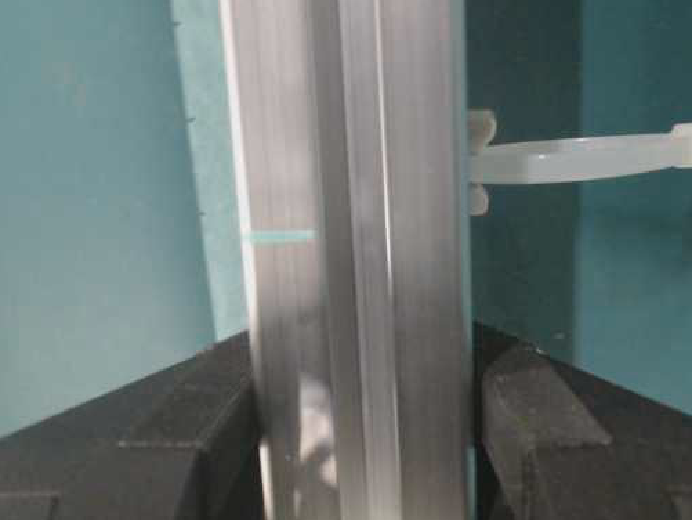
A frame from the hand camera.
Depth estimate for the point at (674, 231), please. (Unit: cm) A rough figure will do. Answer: 18 cm
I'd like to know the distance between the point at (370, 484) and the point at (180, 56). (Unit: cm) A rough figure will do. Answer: 10 cm
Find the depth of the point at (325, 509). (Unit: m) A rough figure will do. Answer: 0.12 m
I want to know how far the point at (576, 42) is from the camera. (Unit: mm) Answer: 167 mm
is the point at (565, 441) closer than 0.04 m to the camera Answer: no
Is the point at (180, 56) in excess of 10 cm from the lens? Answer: yes
